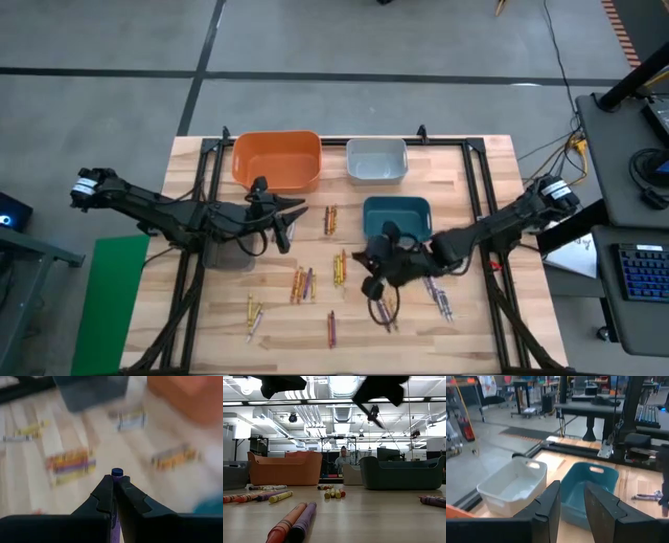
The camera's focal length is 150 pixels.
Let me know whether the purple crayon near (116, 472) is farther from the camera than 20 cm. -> no
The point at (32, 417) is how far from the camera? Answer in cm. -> 41.4 cm
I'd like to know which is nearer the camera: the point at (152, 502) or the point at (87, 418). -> the point at (152, 502)
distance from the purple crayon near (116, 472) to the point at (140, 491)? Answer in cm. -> 2.7 cm
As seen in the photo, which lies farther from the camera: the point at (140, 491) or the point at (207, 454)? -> the point at (207, 454)
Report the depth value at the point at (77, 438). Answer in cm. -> 36.5 cm
